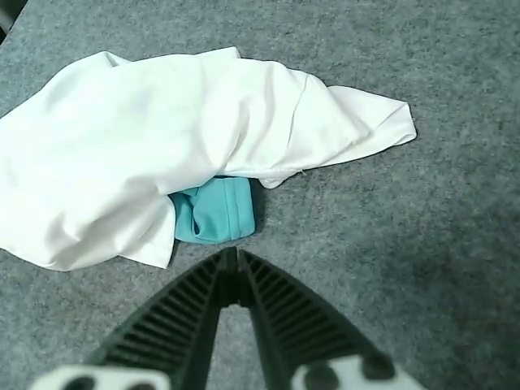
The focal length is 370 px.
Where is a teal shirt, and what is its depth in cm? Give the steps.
Pixel: (215, 211)
Edge pixels: (176, 216), (253, 205)
Apparent size = √((253 - 176)² + (216 - 205)²) = 78 px
Real size ≈ 5.8 cm
Distance from the camera = focal length × real size / apparent size = 370 × 5.8 / 78 = 27.5 cm
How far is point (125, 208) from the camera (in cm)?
23.8
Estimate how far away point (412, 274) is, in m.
0.230
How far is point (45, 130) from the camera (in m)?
0.254
